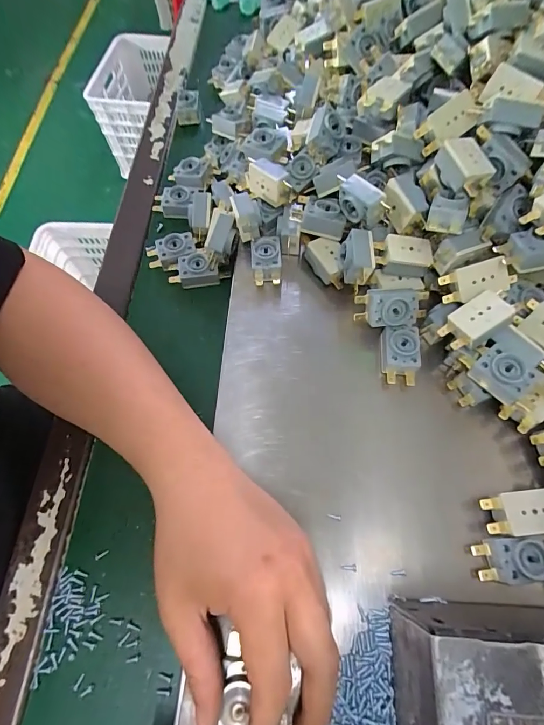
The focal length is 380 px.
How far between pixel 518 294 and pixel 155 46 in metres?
1.663

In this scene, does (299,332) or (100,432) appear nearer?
(100,432)

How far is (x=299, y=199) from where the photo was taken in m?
0.355

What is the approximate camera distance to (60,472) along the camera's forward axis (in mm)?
301

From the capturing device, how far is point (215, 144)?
423 mm

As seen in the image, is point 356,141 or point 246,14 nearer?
point 356,141

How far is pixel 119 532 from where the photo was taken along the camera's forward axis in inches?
11.33

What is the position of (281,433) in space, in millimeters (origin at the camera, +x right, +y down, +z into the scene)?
(8, 54, 290)

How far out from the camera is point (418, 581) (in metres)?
0.253

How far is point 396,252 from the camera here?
1.004ft

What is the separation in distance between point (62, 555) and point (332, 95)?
0.484 metres

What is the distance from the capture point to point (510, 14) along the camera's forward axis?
31.2 cm

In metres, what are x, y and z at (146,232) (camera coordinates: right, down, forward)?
(-0.135, -0.140, 0.410)

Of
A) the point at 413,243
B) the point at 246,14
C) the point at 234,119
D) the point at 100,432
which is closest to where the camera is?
the point at 100,432

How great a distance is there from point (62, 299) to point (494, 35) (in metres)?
0.407

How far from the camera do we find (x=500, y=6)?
31.1cm

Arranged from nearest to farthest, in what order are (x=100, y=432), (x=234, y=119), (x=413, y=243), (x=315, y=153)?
(x=100, y=432) → (x=413, y=243) → (x=315, y=153) → (x=234, y=119)

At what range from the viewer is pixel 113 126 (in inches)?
52.36

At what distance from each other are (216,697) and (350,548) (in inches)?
4.46

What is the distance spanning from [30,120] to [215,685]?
2.278 meters

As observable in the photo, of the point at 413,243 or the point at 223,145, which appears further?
the point at 223,145

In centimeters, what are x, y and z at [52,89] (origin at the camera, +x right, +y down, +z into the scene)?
(-105.5, -131.4, 182.6)

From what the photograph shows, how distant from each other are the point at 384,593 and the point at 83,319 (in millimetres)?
289
